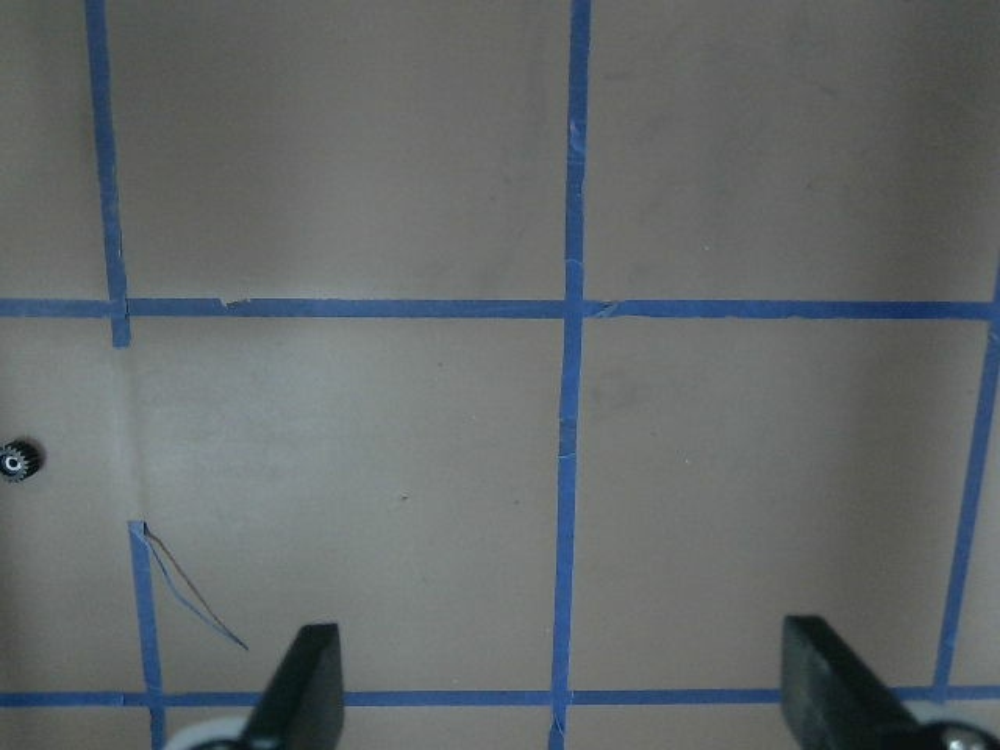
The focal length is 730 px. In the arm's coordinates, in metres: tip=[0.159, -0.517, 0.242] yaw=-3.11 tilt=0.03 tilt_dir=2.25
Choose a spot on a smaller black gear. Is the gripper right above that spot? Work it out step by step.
Smaller black gear: at (19, 457)
Where the gripper would land: (517, 417)
Offset right in the picture ≈ -0.277 m
Offset up in the picture ≈ -0.014 m
Picture right, in the arm's axes = (cos(yaw), sin(yaw)) = (cos(-3.11), sin(-3.11)) = (-1.000, -0.032)
Picture up, in the arm's axes = (-sin(yaw), cos(yaw)) = (0.032, -1.000)
Move = offset right × picture right + offset up × picture up = -0.277 × (-1.000, -0.032) + (-0.014) × (0.032, -1.000) = (0.277, 0.023) m
Target = tip + move = (0.159, -0.517) + (0.277, 0.023) = (0.436, -0.494) m
Length of the move = √(0.277² + 0.023²) = 0.278 m
Lined up (within 0.02 m)? 0.278 ≥ 0.02, so no
